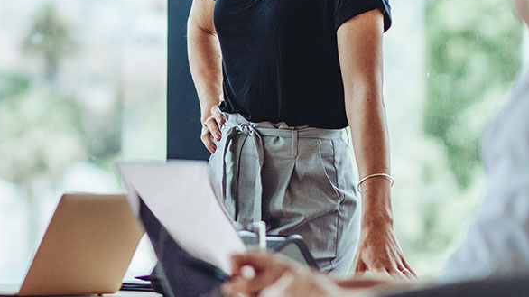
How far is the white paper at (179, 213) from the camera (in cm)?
320.5
